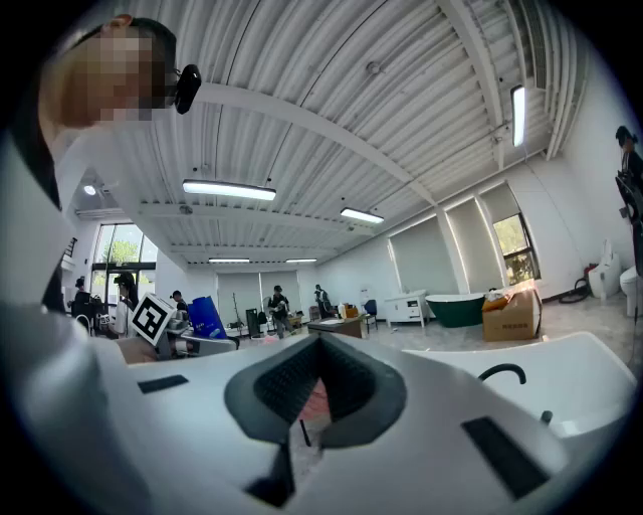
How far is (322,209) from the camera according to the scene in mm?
3105

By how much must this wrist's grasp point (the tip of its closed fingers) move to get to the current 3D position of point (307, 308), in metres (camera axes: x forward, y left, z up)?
(5.060, 0.608, -1.703)

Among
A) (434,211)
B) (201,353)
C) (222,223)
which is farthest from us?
(434,211)

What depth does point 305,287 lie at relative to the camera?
545.4 centimetres

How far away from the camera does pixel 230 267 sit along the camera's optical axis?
473.4cm

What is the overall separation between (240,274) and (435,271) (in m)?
5.955

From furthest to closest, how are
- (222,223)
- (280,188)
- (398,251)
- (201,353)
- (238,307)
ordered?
(238,307) → (398,251) → (222,223) → (280,188) → (201,353)

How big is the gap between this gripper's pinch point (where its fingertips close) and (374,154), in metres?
2.240

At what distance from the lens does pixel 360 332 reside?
6.753ft

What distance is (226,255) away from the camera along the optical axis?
421.5 centimetres

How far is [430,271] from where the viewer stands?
342.2 centimetres

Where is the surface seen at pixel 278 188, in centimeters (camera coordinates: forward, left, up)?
(224.7, 74.7, 112.1)

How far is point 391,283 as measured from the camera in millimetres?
4220

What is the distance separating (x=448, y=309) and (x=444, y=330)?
0.441 m

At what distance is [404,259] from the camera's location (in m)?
4.013

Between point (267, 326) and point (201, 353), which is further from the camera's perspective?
point (267, 326)

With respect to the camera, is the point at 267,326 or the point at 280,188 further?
the point at 267,326

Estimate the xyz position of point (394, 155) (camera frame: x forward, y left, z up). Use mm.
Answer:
(1875, -1019, 1525)

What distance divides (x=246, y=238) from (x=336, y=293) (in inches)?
148.21

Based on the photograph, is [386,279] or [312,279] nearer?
[386,279]

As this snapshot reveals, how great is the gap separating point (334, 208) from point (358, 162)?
1.256m

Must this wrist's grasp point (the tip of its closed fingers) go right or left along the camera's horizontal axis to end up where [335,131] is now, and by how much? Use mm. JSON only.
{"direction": "right", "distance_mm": 111}

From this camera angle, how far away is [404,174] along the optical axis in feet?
7.124

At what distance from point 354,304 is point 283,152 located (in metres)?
4.867

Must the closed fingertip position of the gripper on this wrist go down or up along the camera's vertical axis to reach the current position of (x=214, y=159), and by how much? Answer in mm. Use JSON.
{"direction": "up", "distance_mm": 1271}

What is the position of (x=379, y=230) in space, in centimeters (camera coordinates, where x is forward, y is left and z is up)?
(430.7, -159.6, 81.8)

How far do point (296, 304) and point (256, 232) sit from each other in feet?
9.595
